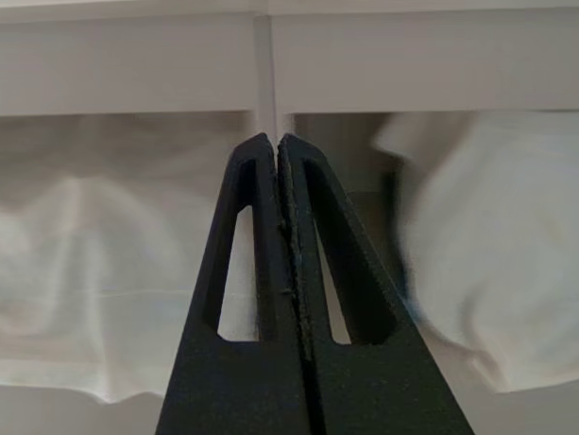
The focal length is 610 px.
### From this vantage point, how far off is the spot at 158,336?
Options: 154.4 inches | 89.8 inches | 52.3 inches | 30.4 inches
30.4 inches

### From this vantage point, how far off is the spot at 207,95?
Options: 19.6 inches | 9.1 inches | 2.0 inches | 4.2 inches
19.6 inches

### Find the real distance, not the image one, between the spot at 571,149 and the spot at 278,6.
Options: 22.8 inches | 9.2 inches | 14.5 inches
14.5 inches

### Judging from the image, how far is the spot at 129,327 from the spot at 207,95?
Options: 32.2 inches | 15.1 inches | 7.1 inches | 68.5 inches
15.1 inches

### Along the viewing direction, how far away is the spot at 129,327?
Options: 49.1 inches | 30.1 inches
30.1 inches

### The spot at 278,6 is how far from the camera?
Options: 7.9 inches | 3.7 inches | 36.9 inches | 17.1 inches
17.1 inches

